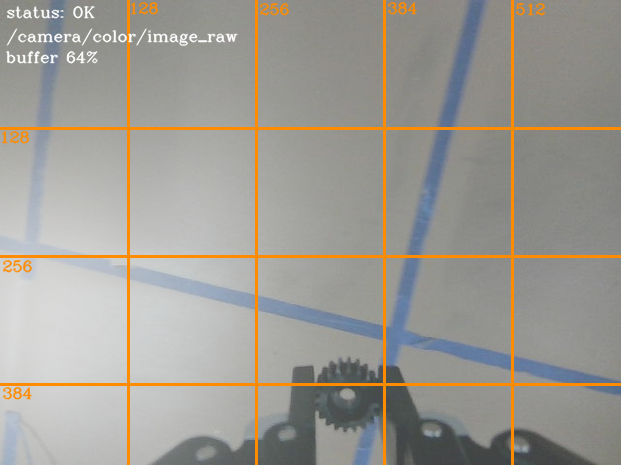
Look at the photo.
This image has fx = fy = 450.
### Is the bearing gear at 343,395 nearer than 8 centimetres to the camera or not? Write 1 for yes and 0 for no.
0

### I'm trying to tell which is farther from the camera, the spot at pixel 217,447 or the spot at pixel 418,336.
the spot at pixel 418,336

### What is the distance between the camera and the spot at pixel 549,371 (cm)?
29.1 centimetres

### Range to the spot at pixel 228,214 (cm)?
28.7 centimetres

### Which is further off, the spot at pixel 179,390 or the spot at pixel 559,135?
the spot at pixel 179,390

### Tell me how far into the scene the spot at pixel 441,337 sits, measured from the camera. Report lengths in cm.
29.2 centimetres

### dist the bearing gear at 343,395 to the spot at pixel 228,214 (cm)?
16.9 centimetres

